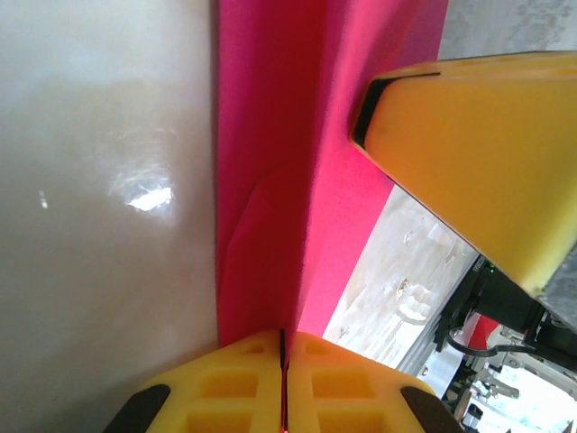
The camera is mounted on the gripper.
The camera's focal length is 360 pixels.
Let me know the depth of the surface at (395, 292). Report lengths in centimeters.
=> The surface at (395, 292) sits about 19.1 cm away.
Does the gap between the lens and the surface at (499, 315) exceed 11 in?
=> Yep.
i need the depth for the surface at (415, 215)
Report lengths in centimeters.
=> Depth: 16.8 cm.
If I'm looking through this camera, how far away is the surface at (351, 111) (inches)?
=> The camera is 3.2 in from the surface at (351, 111).
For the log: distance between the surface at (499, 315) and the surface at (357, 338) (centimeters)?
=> Close to 31.0 cm.
